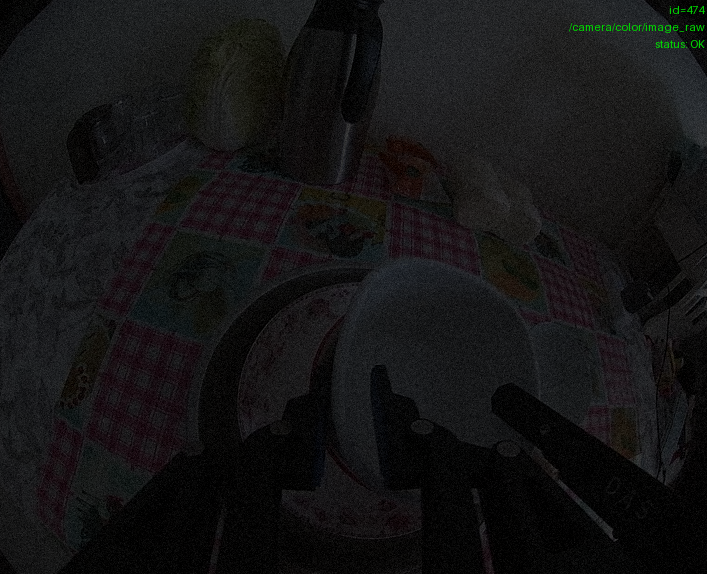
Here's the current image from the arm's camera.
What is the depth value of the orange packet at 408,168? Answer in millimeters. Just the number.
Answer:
359
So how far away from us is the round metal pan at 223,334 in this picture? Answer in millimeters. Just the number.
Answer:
164
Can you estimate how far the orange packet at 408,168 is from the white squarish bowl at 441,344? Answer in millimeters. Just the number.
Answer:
282
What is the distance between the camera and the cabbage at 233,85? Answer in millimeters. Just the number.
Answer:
271
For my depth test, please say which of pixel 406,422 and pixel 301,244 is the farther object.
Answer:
pixel 301,244
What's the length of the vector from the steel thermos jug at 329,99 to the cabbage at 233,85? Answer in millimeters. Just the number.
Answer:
131
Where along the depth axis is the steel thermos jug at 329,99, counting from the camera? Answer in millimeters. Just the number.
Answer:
277
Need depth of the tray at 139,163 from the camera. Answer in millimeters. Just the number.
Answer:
320
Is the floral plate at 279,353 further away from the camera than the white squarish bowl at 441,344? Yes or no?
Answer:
yes
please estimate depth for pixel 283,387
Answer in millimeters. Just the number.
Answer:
179
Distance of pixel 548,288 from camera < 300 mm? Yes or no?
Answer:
no
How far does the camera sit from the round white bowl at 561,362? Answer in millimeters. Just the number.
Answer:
241
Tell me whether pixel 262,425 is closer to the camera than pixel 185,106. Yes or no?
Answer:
yes
